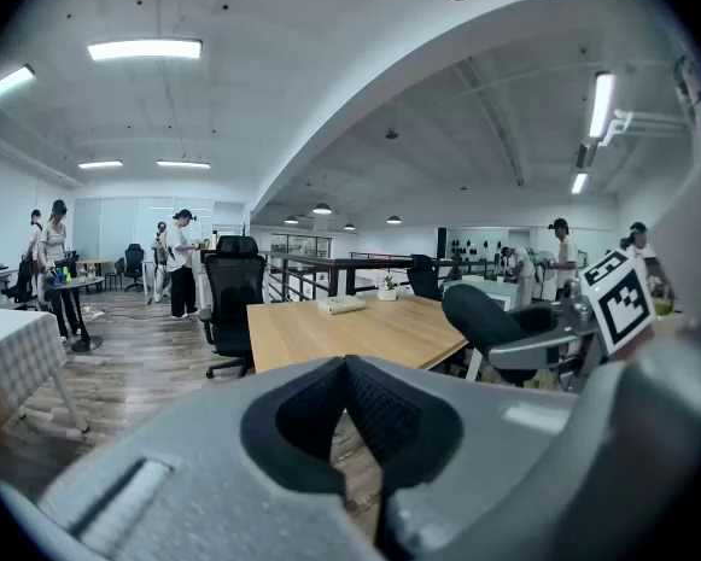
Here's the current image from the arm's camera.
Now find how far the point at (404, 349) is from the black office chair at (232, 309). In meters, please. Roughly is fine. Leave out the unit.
1.4
